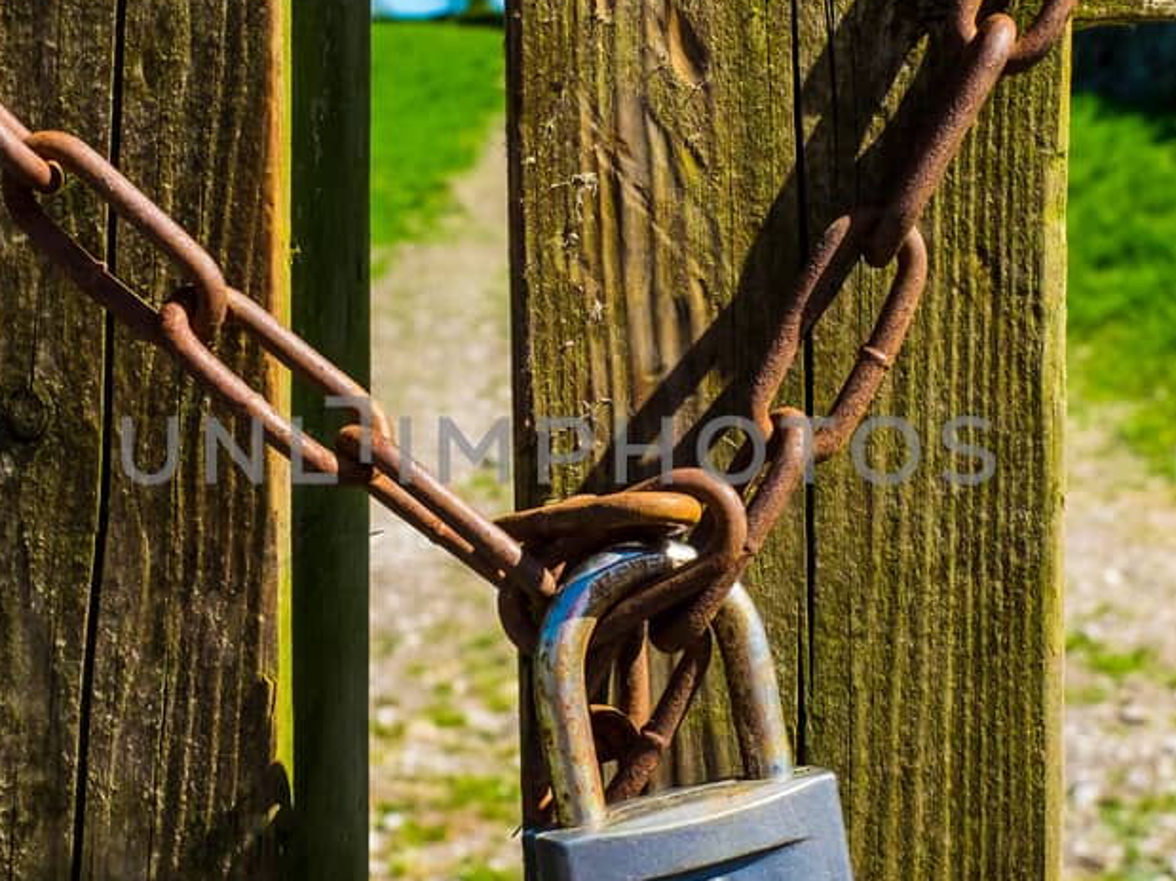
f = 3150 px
As far as I can tell, the padlock shackle @ (580, 695) is 54 cm from the camera.
The physical width of the padlock shackle @ (580, 695) comes out to 4 cm.
